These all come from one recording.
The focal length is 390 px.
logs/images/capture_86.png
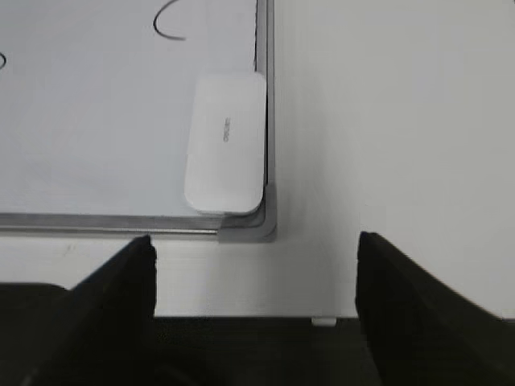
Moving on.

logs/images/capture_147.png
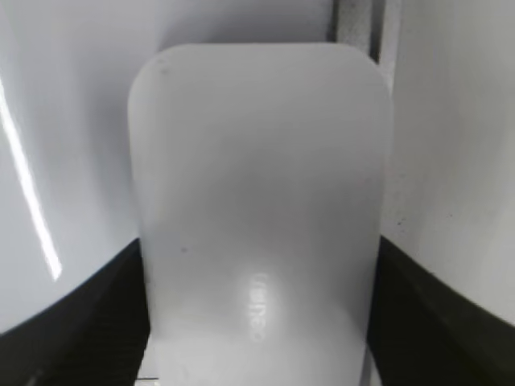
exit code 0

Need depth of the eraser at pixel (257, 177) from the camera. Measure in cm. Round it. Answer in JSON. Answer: {"result_cm": 9}
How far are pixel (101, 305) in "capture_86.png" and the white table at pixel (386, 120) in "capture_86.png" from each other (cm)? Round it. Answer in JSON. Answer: {"result_cm": 33}
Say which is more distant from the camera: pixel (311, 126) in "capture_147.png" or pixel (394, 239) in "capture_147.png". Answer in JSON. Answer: {"result": "pixel (394, 239) in \"capture_147.png\""}
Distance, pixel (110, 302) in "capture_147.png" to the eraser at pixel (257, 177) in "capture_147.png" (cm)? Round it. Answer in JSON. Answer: {"result_cm": 4}
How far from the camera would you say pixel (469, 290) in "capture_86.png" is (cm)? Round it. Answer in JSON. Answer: {"result_cm": 31}
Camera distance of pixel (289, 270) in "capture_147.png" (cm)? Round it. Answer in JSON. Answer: {"result_cm": 10}
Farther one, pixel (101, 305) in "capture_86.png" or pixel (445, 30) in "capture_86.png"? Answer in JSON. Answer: {"result": "pixel (445, 30) in \"capture_86.png\""}
